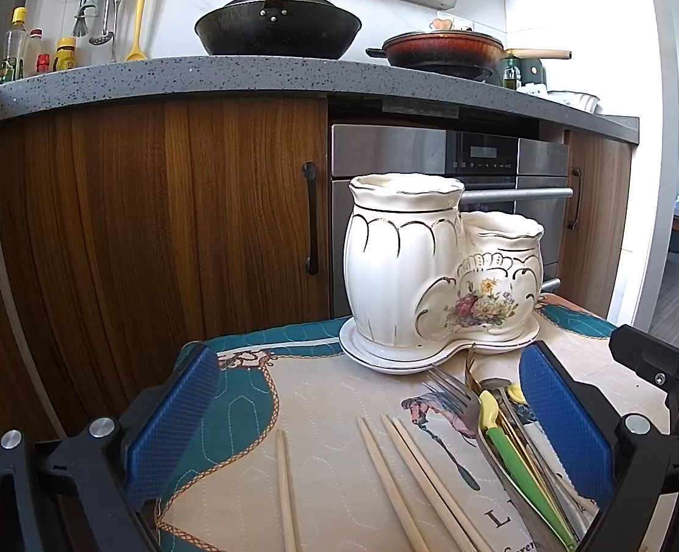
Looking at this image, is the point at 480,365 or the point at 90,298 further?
the point at 90,298

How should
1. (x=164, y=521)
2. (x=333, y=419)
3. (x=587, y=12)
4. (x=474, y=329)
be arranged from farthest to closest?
1. (x=587, y=12)
2. (x=474, y=329)
3. (x=333, y=419)
4. (x=164, y=521)

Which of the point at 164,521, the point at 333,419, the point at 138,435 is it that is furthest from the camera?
the point at 333,419

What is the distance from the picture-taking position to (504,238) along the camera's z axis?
26.4cm

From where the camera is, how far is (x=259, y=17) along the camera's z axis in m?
0.54

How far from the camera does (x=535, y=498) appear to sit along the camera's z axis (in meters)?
0.16

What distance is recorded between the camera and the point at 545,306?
15.47 inches

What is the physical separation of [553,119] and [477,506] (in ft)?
2.41

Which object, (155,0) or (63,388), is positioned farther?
(155,0)

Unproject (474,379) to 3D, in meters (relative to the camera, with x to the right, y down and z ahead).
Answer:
(0.106, 0.084, 0.279)

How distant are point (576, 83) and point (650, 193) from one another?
0.47 metres

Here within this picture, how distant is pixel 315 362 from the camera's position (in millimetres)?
315

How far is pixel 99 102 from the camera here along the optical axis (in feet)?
1.09

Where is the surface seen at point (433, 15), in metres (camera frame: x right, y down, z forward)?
(0.320, -0.914, 1.055)

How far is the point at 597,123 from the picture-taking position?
71.2 cm

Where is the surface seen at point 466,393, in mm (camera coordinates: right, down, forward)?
(94, 90, 260)

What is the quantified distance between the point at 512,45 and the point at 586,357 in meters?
1.44

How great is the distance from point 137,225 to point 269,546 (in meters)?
0.39

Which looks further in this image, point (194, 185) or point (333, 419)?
point (194, 185)

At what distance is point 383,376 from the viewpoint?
0.30 meters

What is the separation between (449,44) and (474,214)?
0.63 m

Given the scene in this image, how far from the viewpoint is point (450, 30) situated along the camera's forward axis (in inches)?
28.06

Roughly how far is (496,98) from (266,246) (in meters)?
0.45
